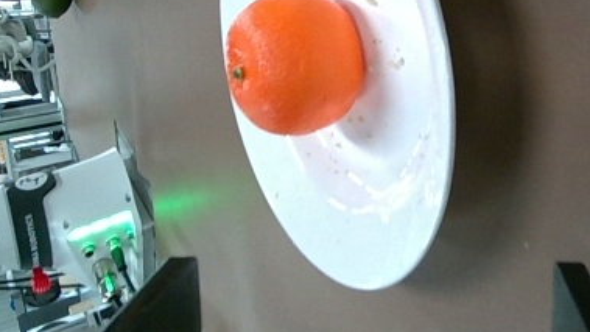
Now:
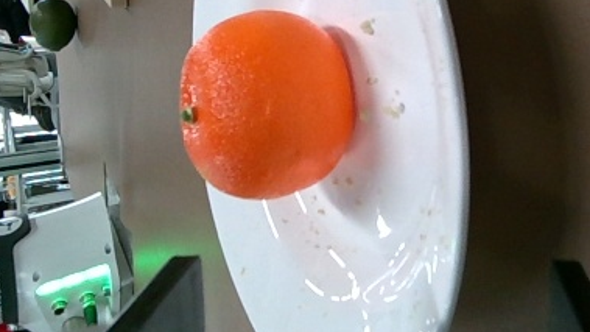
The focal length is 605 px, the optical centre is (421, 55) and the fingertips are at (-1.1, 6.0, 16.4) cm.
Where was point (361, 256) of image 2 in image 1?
[373, 176]
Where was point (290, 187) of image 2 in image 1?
[318, 125]
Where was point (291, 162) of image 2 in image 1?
[320, 106]
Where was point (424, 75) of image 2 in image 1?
[419, 37]
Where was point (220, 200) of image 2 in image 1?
[253, 141]
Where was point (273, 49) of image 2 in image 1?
[302, 20]
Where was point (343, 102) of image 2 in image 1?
[355, 58]
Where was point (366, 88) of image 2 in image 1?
[373, 46]
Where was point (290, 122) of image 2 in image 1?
[318, 75]
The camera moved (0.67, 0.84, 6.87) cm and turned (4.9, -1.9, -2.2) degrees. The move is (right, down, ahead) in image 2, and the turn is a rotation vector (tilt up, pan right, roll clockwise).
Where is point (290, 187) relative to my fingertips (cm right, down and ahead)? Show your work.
Match in image 1: (318, 125)
Lens distortion: small
Corrected for the turn = (318, 125) rotated by (-4.9, 1.9, 2.2) degrees = (334, 174)
Shift in x = 334 − 290 = 44 px
Pixels from centre = 334 − 421 = -87 px
Depth = (focal length × move right − pixels from centre × move ahead) ÷ shift = (605 × 0.67 − (-87) × 6.87) ÷ 44 = (405.35 − (-597.69)) ÷ 44 = 1003.04 ÷ 44 = 22.8 cm
Right of the camera = (x − centre x) × depth ÷ focal length = (290 − 421) × 22.8 ÷ 605 = -4.9 cm
Down from the camera = (y − centre y) × depth ÷ focal length = (187 − 55) × 22.8 ÷ 605 = 5.0 cm
From the fingertips = (right, down, depth) − fingertips = (-4.9, 5.0, 22.8) − (-1.1, 6.0, 16.4) = (-3.8, -1.0, 6.4) cm
Between the fingers? no
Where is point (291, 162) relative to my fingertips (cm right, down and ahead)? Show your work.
Match in image 1: (320, 106)
Lens distortion: small
Corrected for the turn = (320, 106) rotated by (-4.9, 1.9, 2.2) degrees = (337, 155)
Shift in x = 337 − 291 = 46 px
Pixels from centre = 337 − 421 = -84 px
Depth = (focal length × move right − pixels from centre × move ahead) ÷ shift = (605 × 0.67 − (-84) × 6.87) ÷ 46 = (405.35 − (-577.08)) ÷ 46 = 982.43 ÷ 46 = 21.4 cm
Right of the camera = (x − centre x) × depth ÷ focal length = (291 − 421) × 21.4 ÷ 605 = -4.6 cm
Down from the camera = (y − centre y) × depth ÷ focal length = (162 − 55) × 21.4 ÷ 605 = 3.8 cm
From the fingertips = (right, down, depth) − fingertips = (-4.6, 3.8, 21.4) − (-1.1, 6.0, 16.4) = (-3.5, -2.2, 5.0) cm
Between the fingers? no
